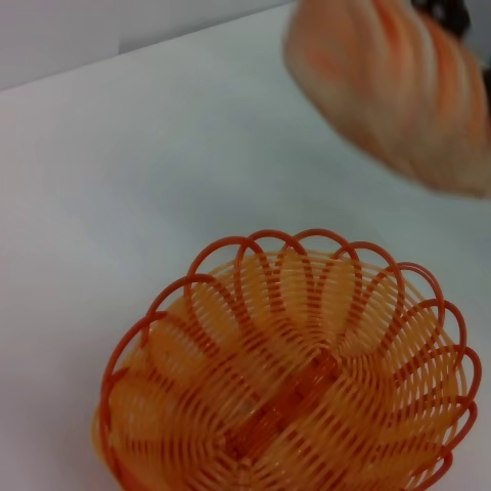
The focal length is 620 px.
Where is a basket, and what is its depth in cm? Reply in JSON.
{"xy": [289, 367], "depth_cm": 29.2}
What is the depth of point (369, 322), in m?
0.32
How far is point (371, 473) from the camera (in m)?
0.25
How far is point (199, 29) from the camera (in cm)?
59.4
